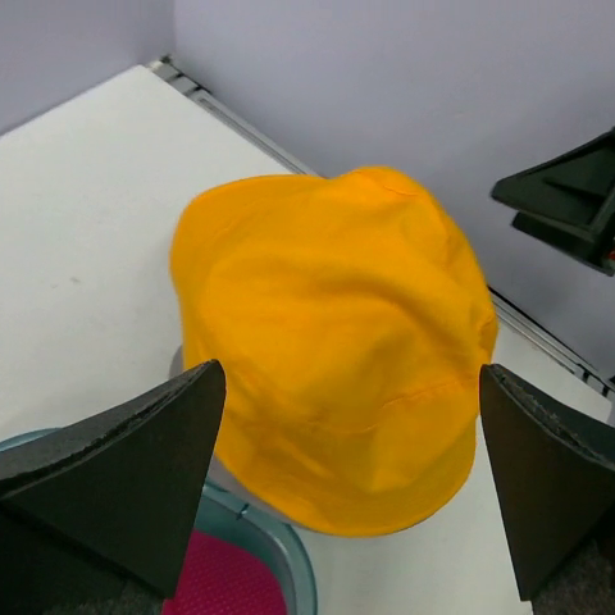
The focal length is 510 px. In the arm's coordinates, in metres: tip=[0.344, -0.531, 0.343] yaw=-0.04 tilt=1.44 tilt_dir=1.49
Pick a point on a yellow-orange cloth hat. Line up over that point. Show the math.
Yellow-orange cloth hat: pixel (337, 295)
Spot straight below the gripper: (267, 499)
Error right in the picture: about 0.009 m
Error up in the picture: about 0.073 m
Picture right, in the arm's axes = (cos(yaw), sin(yaw)) = (cos(-0.04), sin(-0.04)) = (0.999, -0.040)
Picture up, in the arm's axes = (-sin(yaw), cos(yaw)) = (0.040, 0.999)
Move = error right * picture right + error up * picture up = 0.009 * (0.999, -0.040) + 0.073 * (0.040, 0.999) = (0.012, 0.073) m
New position = tip + move = (0.344, -0.531) + (0.012, 0.073) = (0.356, -0.458) m
Length of the move = sqrt(0.012^2 + 0.073^2) = 0.074 m
Lined up already (within 0.02 m)? 0.074 >= 0.02, so no
